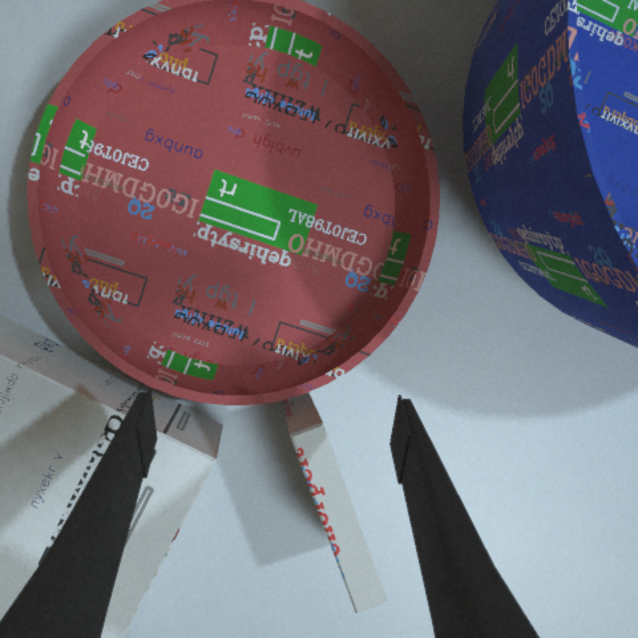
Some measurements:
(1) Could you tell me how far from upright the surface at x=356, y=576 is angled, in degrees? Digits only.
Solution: 90
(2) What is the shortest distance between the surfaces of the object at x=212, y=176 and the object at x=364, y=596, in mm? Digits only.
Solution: 5
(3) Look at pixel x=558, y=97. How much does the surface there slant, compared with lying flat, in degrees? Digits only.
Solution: 82
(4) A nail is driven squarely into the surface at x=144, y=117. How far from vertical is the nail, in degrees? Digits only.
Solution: 0
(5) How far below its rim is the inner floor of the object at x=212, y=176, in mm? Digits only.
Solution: 17
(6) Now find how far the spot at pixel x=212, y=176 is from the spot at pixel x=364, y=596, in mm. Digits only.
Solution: 155
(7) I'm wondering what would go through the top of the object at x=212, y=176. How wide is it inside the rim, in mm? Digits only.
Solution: 136
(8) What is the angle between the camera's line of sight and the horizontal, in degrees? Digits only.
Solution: 82
